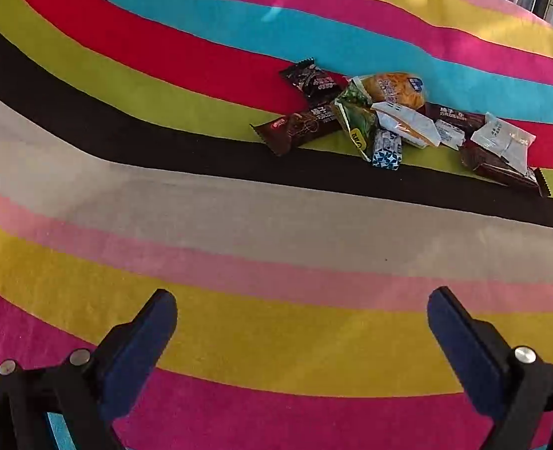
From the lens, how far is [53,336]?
0.123 meters

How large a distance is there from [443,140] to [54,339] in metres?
0.331

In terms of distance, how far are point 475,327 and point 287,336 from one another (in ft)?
0.280

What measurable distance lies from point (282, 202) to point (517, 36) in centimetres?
37.6

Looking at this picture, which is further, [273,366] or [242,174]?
[242,174]

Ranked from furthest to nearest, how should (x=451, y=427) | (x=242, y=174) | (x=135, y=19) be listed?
(x=135, y=19) > (x=242, y=174) > (x=451, y=427)

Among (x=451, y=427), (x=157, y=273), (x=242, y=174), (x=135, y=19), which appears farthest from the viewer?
(x=135, y=19)

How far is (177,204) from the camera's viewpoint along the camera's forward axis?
18.7cm

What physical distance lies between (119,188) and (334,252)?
0.150 meters

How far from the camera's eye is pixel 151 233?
17.2 centimetres

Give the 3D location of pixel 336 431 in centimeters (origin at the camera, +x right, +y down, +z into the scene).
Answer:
(2.3, 8.8, 10.8)

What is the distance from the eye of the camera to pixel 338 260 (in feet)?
0.544

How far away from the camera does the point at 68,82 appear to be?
0.186 meters

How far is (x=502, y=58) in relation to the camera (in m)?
0.258

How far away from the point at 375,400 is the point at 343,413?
0.61 inches

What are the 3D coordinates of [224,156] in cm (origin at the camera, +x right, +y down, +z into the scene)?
(-3.9, -5.0, 21.9)

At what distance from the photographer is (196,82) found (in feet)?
0.813

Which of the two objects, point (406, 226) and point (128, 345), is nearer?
point (128, 345)

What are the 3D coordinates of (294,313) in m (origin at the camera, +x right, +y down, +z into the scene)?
(0.008, 0.043, 0.145)

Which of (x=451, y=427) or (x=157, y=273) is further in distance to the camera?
(x=157, y=273)

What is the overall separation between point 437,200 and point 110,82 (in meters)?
0.278

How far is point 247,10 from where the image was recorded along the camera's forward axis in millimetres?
266

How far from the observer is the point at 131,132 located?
220 millimetres
